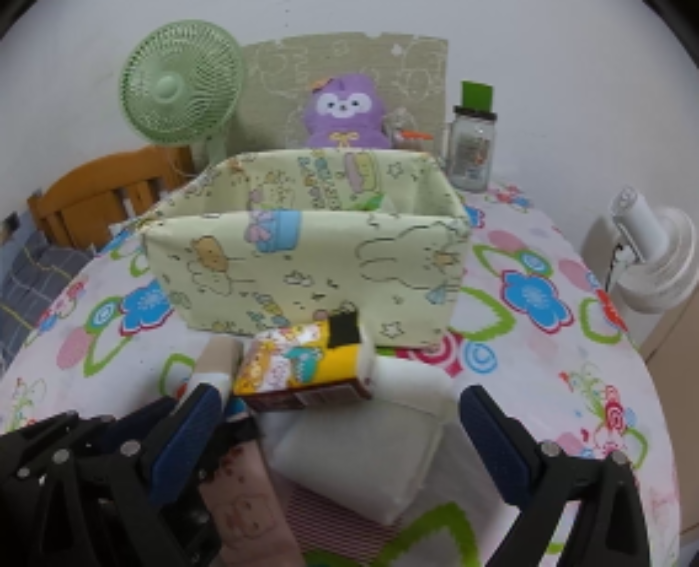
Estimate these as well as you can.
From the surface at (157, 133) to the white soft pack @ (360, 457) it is 0.49 metres.
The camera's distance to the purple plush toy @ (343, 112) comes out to 0.41 metres.
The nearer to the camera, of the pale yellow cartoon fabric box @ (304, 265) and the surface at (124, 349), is the pale yellow cartoon fabric box @ (304, 265).
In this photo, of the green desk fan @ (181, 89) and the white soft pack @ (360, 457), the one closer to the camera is the white soft pack.
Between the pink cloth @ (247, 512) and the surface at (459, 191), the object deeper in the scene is the surface at (459, 191).
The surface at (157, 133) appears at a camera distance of 0.33 metres.
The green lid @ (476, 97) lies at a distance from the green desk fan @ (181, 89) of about 0.43 metres.
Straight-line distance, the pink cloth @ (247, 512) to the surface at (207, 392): 0.07 metres.
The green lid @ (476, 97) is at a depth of 0.34 metres.
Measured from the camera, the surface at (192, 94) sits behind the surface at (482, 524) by 0.20 metres.
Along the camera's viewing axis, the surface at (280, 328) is 0.17 metres out.
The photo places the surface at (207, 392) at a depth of 0.10 metres.
